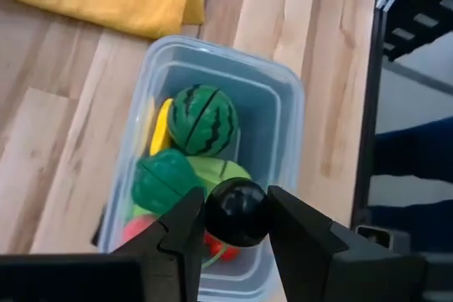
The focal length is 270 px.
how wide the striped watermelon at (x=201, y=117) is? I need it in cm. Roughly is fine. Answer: 6 cm
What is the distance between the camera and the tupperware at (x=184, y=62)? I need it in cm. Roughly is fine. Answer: 21 cm
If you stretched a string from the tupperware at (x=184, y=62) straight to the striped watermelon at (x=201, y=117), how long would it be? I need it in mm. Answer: 45 mm
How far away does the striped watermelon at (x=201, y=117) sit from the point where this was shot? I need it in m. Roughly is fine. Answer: 0.21 m
